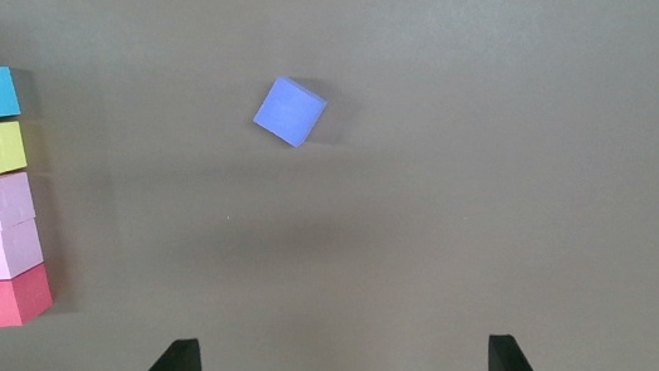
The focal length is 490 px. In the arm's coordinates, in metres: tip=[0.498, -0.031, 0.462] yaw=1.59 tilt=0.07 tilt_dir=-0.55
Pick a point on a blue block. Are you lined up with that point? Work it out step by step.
Blue block: at (289, 112)
Spot straight below the gripper: (378, 151)
Offset right in the picture ≈ -0.100 m
Offset up in the picture ≈ 0.055 m
Picture right, in the arm's axes = (cos(yaw), sin(yaw)) = (cos(1.59), sin(1.59)) = (-0.019, 1.000)
Picture up, in the arm's axes = (-sin(yaw), cos(yaw)) = (-1.000, -0.019)
Move = offset right × picture right + offset up × picture up = -0.100 × (-0.019, 1.000) + 0.055 × (-1.000, -0.019) = (-0.053, -0.101) m
Goal = tip + move = (0.498, -0.031) + (-0.053, -0.101) = (0.445, -0.132) m
Distance to move = √((-0.053)² + (-0.101)²) = 0.114 m
Lined up (within 0.02 m)? 0.114 ≥ 0.02, so no
